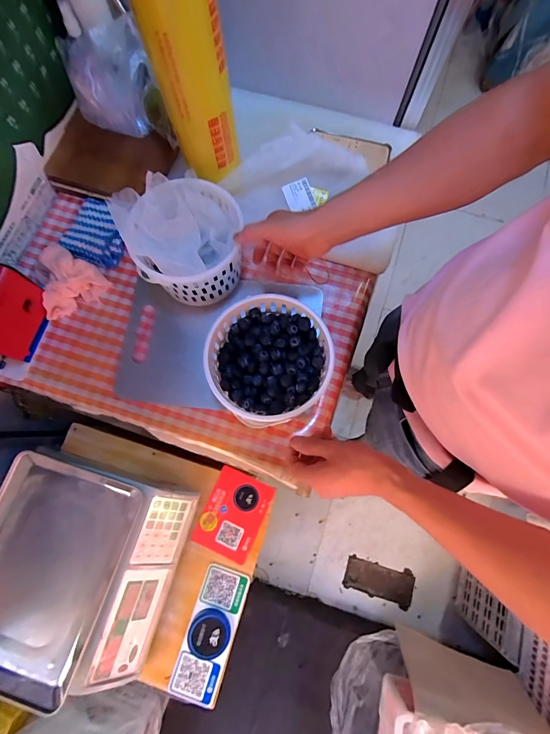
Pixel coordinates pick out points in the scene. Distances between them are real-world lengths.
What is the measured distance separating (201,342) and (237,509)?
344 mm

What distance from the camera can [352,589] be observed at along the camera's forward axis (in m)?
1.224

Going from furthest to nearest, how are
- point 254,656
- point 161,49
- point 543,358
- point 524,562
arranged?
1. point 254,656
2. point 161,49
3. point 524,562
4. point 543,358

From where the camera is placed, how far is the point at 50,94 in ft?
1.995

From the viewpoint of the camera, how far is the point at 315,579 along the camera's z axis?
122.5cm

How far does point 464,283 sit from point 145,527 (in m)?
0.615

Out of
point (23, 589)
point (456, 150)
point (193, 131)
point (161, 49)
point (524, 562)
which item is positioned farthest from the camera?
point (23, 589)

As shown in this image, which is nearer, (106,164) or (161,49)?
(161,49)

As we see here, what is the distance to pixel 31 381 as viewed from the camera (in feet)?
1.874

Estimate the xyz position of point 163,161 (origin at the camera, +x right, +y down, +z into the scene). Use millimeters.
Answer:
(-200, -368, 593)

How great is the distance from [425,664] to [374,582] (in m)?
0.400

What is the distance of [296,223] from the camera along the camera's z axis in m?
0.417

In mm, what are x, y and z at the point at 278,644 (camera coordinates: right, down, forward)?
(11, 949, 1129)

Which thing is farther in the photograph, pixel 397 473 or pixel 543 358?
pixel 397 473

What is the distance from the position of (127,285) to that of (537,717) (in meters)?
1.309

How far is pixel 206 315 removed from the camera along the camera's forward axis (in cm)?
61.1

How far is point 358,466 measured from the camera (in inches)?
14.66

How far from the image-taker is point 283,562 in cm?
124.3

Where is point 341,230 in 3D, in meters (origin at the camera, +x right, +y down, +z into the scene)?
(0.083, -0.170, 0.413)

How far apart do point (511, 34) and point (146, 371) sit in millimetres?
2069

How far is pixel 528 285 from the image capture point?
0.245 metres

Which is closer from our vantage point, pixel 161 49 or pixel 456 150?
pixel 456 150

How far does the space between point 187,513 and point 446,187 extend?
65.9 centimetres
